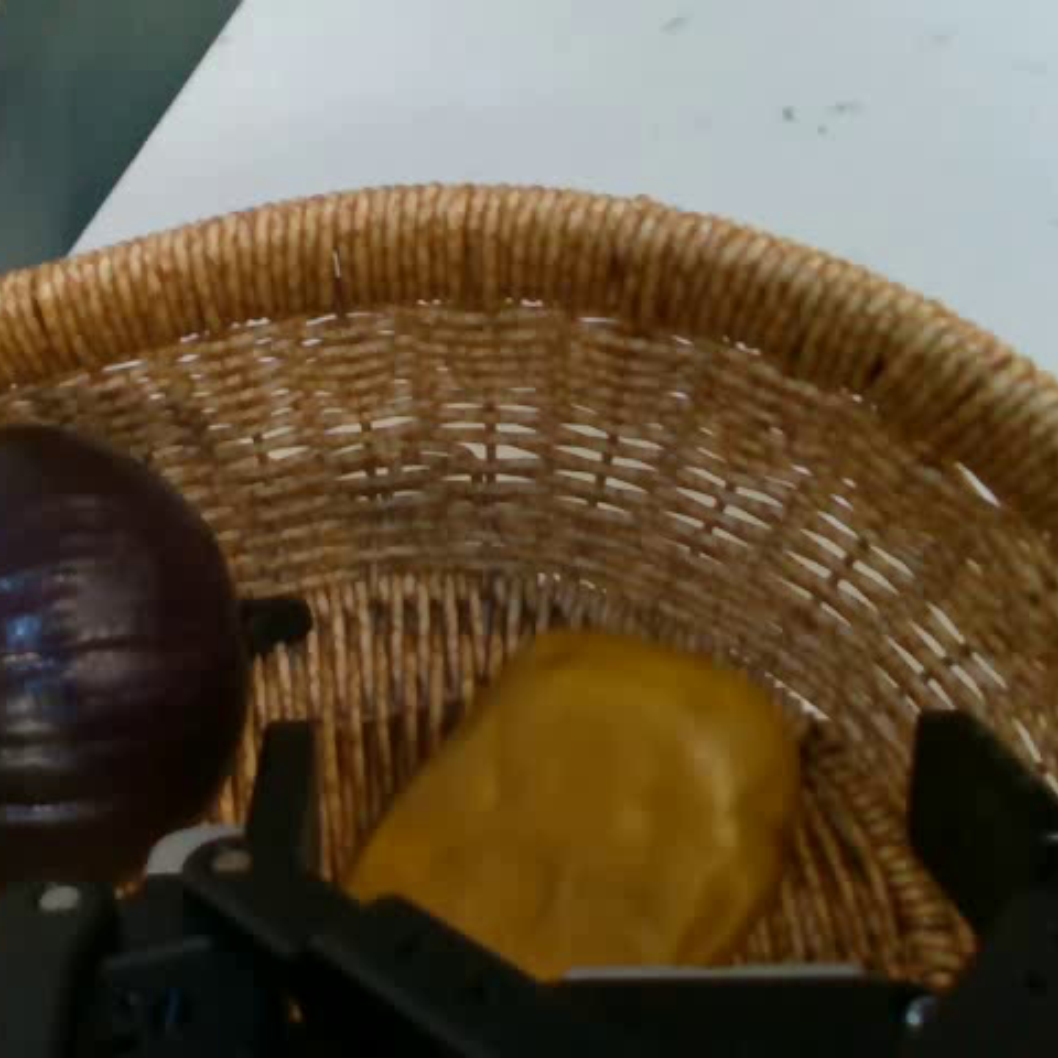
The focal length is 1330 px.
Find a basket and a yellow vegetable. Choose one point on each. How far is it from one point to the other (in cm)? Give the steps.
Basket: pixel (474, 417), depth ≈ 25.3 cm
Yellow vegetable: pixel (602, 816), depth ≈ 19.4 cm
Difference across the image ≈ 6.5 cm
Depth difference = 25.3 − 19.4 = 5.9 cm
Distance = √(difference across the image² + depth difference²) = √(6.5² + 5.9²) = 8.8 cm
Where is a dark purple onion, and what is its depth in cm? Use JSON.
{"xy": [23, 671], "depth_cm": 19.8}
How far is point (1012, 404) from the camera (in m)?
0.18
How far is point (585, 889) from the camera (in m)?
0.19
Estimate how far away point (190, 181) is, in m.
0.34
